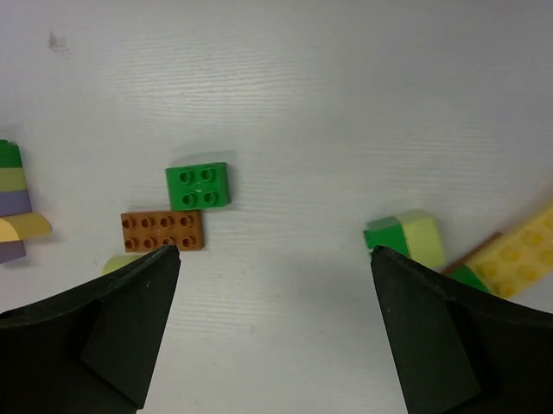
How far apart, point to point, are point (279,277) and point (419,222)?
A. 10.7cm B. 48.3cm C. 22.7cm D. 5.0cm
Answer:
A.
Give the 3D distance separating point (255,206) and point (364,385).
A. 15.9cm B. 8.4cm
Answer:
A.
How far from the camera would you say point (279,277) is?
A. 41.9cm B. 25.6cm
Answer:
B.
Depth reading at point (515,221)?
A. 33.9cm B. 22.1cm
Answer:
B.
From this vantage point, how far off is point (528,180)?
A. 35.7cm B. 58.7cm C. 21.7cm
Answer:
C.
